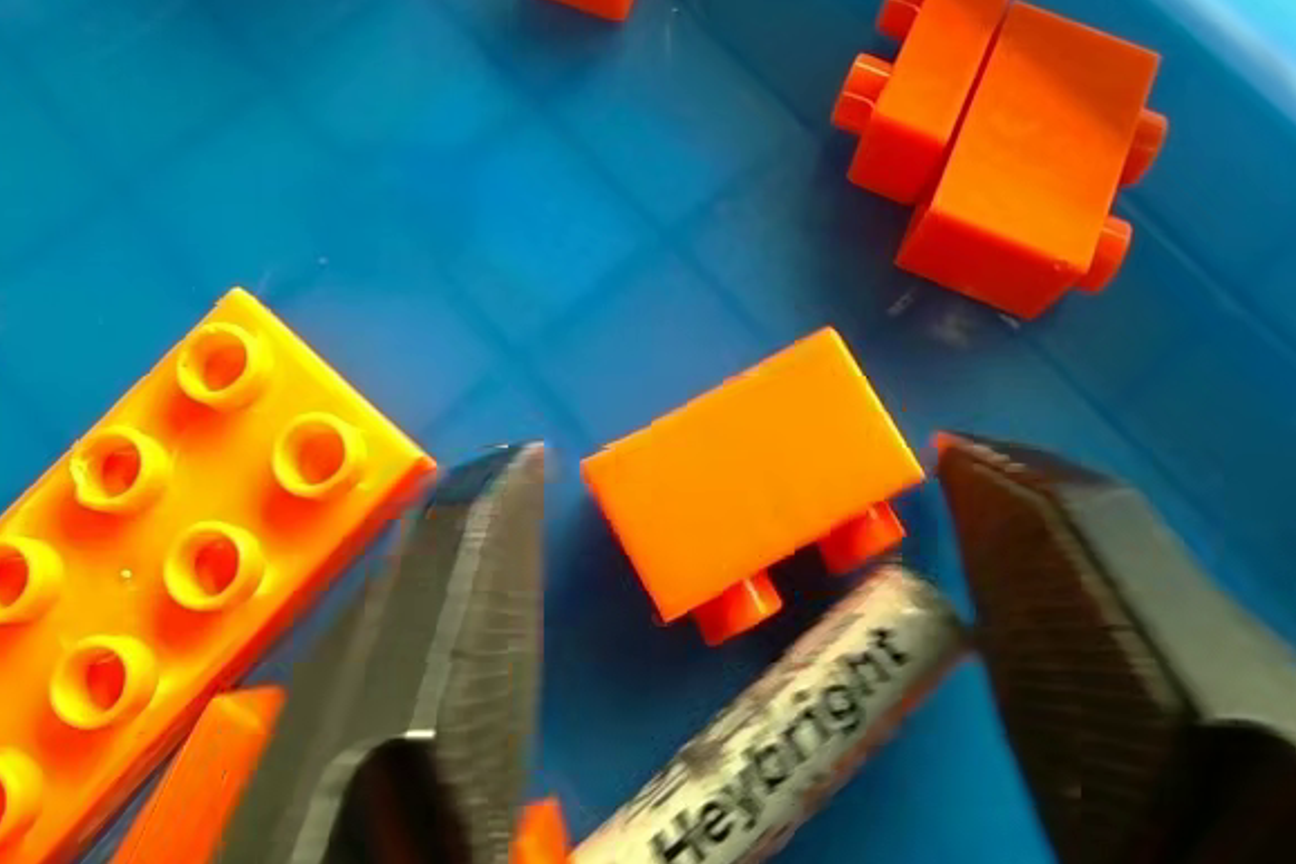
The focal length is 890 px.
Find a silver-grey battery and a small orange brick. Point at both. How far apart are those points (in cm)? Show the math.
Silver-grey battery: at (775, 757), depth ≈ 8.9 cm
Small orange brick: at (753, 466), depth ≈ 9.6 cm
Offset in the image plane ≈ 2.9 cm
Depth offset = 9.6 − 8.9 = 0.7 cm
Total distance = √(offset in the image plane² + depth offset²) = √(2.9² + 0.7²) = 3.0 cm
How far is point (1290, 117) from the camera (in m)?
0.117
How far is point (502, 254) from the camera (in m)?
0.122
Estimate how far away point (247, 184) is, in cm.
12.5
